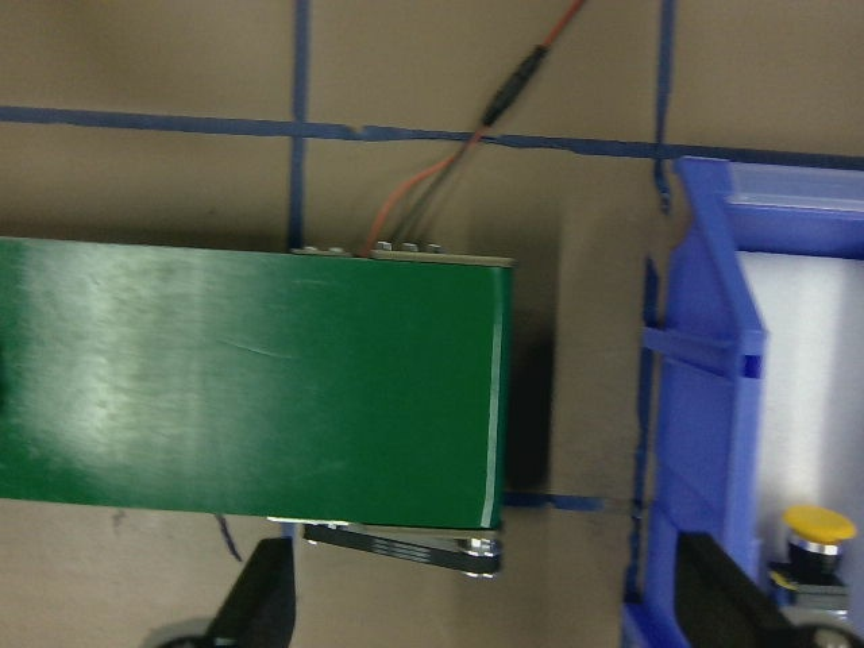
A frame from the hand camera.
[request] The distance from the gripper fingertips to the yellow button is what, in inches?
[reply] 12.3 inches.
